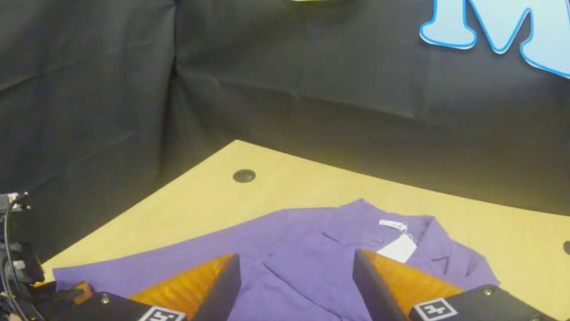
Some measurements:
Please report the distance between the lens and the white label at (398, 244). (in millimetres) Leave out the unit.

387

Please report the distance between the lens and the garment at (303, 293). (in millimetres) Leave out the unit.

300

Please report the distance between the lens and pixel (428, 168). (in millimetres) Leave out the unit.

495

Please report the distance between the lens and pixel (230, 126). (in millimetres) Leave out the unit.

790

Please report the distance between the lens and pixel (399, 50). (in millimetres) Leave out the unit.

418

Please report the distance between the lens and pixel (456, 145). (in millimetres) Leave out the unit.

432

